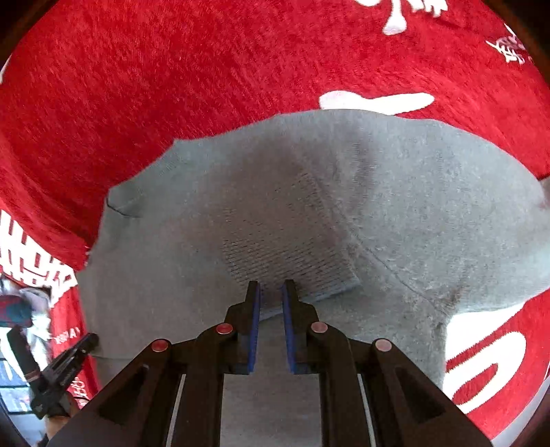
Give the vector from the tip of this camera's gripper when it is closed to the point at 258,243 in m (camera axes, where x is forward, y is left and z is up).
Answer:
(0.009, 0.008, 0.030)

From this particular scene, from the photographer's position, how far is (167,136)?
18.6 centimetres

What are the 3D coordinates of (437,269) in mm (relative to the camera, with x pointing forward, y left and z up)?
(97, -100, -21)

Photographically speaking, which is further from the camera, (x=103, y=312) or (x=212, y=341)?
(x=103, y=312)

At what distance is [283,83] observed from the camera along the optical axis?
6.46 inches

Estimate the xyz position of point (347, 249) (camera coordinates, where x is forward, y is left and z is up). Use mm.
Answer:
(119, -45, -9)

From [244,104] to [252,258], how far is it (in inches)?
5.68

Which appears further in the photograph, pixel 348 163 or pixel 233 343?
pixel 348 163

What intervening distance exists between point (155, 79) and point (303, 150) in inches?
5.75

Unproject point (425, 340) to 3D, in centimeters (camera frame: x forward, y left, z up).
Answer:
(9.0, -9.3, -6.4)

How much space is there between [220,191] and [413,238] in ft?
0.455

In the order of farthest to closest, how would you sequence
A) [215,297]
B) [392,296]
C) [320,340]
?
[215,297] > [392,296] > [320,340]

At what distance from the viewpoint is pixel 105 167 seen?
18.2cm

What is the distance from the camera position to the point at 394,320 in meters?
0.101

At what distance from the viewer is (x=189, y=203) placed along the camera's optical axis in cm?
16.8

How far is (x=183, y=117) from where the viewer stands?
0.175 m

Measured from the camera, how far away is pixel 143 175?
19.3 centimetres

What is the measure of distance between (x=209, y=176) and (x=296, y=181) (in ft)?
0.242

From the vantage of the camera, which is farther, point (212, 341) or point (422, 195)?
point (422, 195)

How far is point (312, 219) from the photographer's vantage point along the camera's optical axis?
0.426ft

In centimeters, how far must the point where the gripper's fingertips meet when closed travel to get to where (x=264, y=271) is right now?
1.4

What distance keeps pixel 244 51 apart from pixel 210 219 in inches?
6.02

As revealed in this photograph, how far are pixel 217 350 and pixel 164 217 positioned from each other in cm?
14.4

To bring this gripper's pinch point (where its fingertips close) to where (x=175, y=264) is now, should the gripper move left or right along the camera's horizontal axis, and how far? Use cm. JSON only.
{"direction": "left", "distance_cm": 7.7}

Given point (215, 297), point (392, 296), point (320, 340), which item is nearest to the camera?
point (320, 340)

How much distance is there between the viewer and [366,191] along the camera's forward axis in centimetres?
12.2

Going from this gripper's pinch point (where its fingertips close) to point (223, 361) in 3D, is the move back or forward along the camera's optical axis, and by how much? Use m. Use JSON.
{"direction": "back", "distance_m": 0.063}
